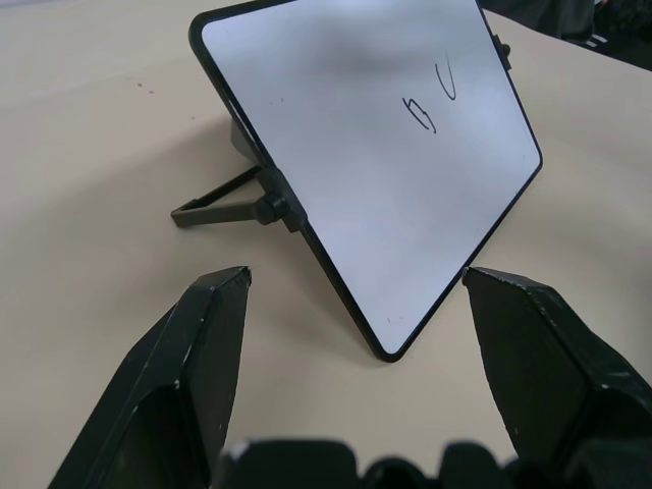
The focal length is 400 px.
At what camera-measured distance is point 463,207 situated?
0.27 metres

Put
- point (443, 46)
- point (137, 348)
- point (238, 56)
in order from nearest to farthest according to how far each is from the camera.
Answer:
point (137, 348), point (238, 56), point (443, 46)

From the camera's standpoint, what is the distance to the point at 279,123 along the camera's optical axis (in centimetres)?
19.2

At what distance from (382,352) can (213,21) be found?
0.587 ft

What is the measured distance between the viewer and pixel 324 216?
20.2cm

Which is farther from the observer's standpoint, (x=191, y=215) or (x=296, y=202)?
(x=191, y=215)

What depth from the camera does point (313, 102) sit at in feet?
0.68

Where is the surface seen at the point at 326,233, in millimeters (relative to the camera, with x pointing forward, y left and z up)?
(202, 0, 6)

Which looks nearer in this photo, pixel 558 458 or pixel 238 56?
pixel 558 458

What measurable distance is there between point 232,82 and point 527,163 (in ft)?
0.87

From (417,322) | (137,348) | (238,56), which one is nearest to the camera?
(137,348)

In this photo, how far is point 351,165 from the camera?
0.22 metres

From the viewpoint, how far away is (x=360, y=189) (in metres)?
0.22

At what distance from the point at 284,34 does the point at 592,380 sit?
0.20m

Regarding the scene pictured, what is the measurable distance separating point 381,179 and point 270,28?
0.10 meters

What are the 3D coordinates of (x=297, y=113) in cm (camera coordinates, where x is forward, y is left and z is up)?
(20.0, 1.4, 6.6)

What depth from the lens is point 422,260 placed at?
0.24 metres

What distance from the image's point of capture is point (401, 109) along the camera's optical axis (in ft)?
0.81

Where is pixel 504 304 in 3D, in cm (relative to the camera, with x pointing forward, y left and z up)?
(8.5, -3.8, -1.2)

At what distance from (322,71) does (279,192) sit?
77 mm

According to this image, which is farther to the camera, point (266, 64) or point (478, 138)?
point (478, 138)

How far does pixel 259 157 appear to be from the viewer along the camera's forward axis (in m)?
0.19

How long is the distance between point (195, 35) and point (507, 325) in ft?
0.55
